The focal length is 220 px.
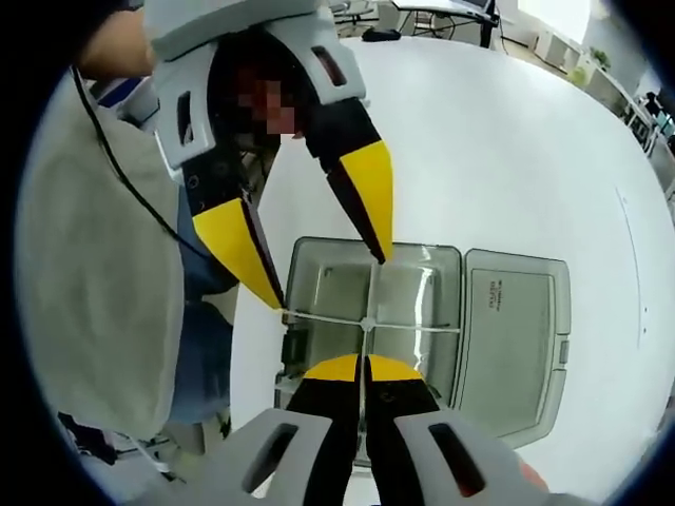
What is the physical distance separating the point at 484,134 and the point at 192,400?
0.54 m

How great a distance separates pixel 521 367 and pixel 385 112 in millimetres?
327

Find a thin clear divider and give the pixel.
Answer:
(370, 295)

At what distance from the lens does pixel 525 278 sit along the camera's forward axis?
147 mm

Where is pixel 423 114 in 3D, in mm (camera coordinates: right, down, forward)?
(92, -189, 242)

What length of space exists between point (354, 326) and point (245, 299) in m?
0.11

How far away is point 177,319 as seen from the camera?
180 millimetres

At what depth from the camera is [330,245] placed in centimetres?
15.8

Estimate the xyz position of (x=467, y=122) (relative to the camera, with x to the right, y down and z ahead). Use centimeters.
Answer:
(15.1, -17.9, 23.0)

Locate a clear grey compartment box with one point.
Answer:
(327, 285)

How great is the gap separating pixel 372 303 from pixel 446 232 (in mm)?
92

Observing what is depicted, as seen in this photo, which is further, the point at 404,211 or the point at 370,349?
the point at 404,211

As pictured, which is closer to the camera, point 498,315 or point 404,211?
point 498,315

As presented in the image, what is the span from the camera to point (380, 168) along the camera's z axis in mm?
84

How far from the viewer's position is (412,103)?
251 millimetres

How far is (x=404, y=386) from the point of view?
0.07m

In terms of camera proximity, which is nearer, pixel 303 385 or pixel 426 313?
pixel 303 385

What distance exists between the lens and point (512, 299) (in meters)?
0.14

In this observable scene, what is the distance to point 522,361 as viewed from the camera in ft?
0.44
